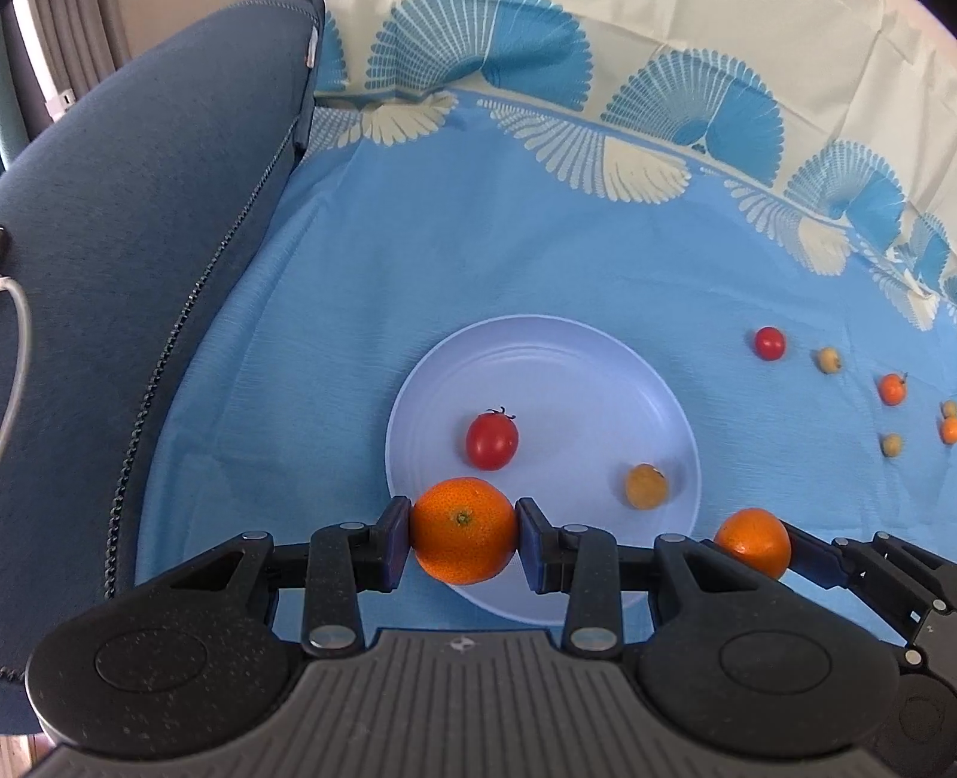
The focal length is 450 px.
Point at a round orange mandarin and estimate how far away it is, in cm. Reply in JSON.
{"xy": [463, 529], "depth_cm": 12.8}
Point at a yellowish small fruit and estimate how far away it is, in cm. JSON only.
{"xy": [829, 360], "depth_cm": 33.4}
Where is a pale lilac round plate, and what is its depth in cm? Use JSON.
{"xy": [569, 371], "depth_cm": 29.5}
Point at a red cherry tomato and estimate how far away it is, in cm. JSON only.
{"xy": [770, 342], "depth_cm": 32.7}
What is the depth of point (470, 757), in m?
0.038
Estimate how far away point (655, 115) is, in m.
0.429
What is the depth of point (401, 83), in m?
0.406
